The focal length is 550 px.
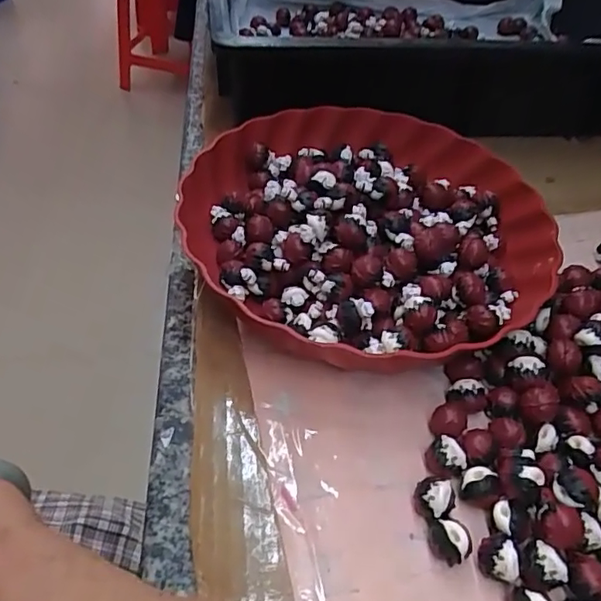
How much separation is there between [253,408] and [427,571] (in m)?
0.12

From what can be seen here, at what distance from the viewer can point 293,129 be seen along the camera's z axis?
47.5cm

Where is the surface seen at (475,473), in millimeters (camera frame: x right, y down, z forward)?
(88, 87, 277)

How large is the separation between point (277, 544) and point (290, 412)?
0.07 metres

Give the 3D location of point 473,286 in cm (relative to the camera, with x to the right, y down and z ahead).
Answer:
(10.5, -0.9, 33.5)

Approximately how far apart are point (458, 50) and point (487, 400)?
1.025ft

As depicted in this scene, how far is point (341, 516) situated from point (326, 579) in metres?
0.03

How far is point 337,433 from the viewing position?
0.31 meters

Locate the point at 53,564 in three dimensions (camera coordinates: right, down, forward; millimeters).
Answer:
(-88, 94, 194)

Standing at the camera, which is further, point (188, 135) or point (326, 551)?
point (188, 135)

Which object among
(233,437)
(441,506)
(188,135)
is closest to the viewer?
(441,506)

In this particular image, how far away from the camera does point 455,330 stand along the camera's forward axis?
323mm

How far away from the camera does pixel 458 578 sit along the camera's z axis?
25.9cm

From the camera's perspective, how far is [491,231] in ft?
1.28

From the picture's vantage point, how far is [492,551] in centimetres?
25.4

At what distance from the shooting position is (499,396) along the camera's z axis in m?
0.31

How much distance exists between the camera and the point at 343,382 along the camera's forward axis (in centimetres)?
32.9

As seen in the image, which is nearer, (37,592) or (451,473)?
(37,592)

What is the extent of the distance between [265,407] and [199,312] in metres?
0.09

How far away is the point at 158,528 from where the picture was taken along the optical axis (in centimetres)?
27.0

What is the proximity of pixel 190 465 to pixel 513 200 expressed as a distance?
298 mm

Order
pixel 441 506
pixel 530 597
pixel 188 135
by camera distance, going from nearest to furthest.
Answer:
pixel 530 597 → pixel 441 506 → pixel 188 135
